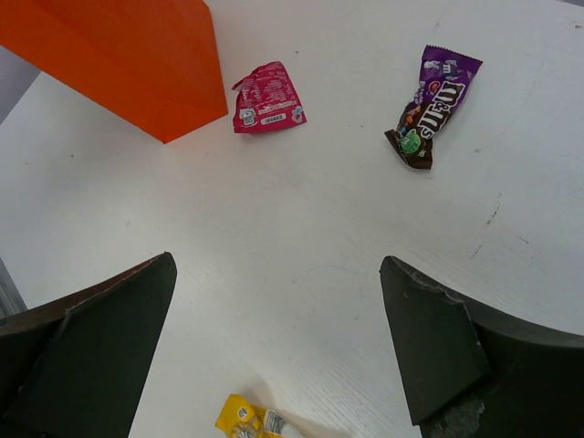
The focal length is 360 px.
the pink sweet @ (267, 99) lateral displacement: left by 1.1 inches
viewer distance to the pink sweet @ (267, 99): 17.9 inches
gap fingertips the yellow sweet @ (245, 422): 9.8 inches
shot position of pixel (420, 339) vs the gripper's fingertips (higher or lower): lower
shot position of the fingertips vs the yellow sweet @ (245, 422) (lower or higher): higher
